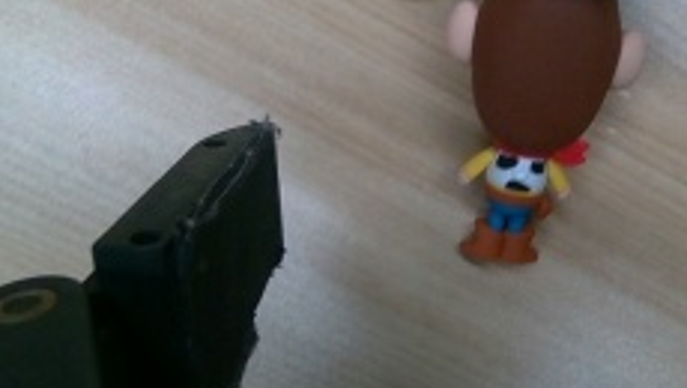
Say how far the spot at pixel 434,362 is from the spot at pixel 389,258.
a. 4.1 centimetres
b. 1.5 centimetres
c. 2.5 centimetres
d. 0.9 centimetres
c
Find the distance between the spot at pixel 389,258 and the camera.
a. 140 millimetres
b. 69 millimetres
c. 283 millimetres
a
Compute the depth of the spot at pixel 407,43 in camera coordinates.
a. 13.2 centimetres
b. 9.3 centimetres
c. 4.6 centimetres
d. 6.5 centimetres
a
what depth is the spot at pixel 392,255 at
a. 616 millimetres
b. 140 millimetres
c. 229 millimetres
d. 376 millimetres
b
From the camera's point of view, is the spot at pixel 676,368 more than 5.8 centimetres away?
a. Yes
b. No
a
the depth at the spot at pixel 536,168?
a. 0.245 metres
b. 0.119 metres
b
